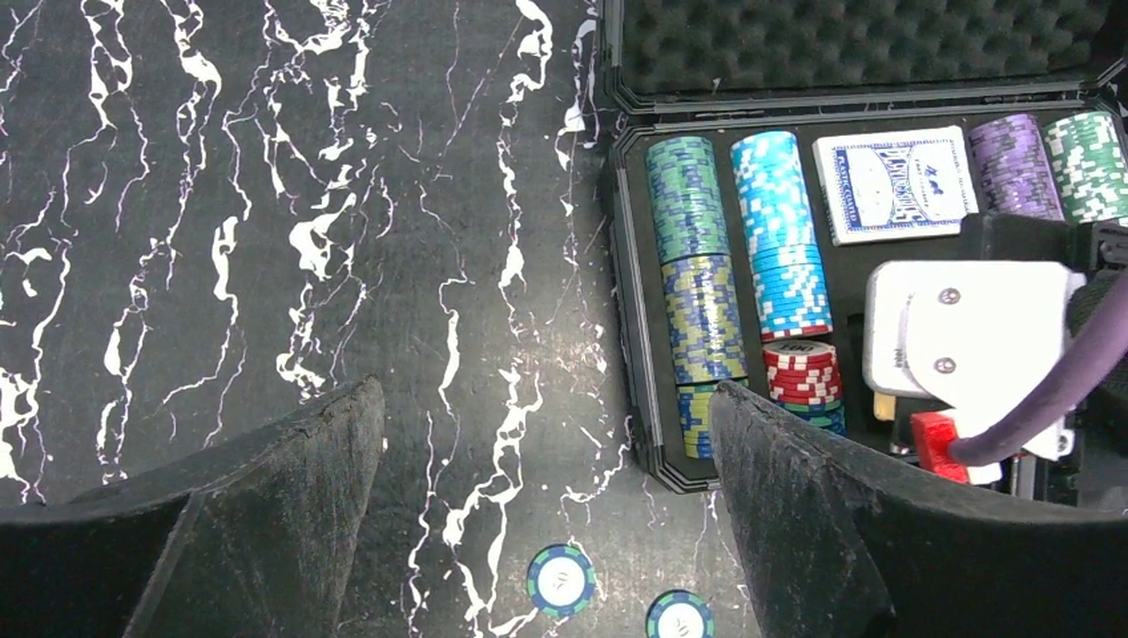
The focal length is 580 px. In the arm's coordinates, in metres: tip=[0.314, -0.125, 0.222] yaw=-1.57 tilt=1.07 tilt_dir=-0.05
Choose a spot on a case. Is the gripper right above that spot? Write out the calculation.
Case: pixel (722, 69)
Where the gripper would land: (514, 417)
Error right in the picture ≈ 0.118 m
Error up in the picture ≈ 0.205 m
Picture right, in the arm's axes = (cos(yaw), sin(yaw)) = (cos(-1.57), sin(-1.57)) = (0.001, -1.000)
Picture up, in the arm's axes = (-sin(yaw), cos(yaw)) = (1.000, 0.001)
Move = error right · picture right + error up · picture up = 0.118 · (0.001, -1.000) + 0.205 · (1.000, 0.001) = (0.205, -0.118) m
New position = tip + move = (0.314, -0.125) + (0.205, -0.118) = (0.519, -0.243) m
Length of the move = √(0.205² + (-0.118)²) = 0.237 m
Lined up (within 0.02 m)? 0.237 ≥ 0.02, so no
